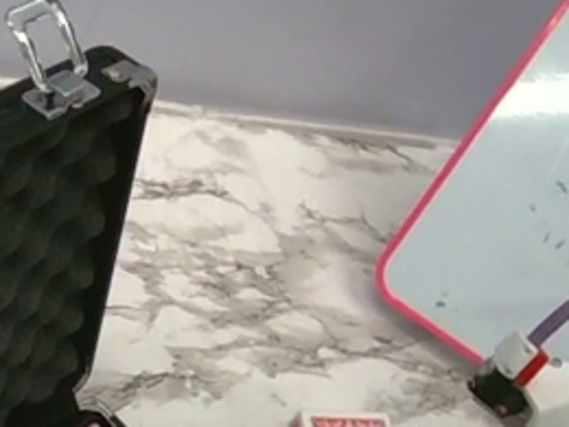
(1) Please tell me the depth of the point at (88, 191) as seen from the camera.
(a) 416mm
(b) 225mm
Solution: (a) 416mm
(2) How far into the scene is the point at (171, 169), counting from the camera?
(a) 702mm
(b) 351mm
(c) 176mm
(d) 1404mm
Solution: (a) 702mm
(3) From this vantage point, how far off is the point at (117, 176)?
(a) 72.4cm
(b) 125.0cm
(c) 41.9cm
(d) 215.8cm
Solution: (c) 41.9cm
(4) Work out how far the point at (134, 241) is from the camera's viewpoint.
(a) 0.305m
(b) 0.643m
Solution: (b) 0.643m
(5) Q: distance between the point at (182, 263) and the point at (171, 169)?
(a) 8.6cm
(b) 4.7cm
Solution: (a) 8.6cm
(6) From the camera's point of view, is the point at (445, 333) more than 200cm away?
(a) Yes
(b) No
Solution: (b) No
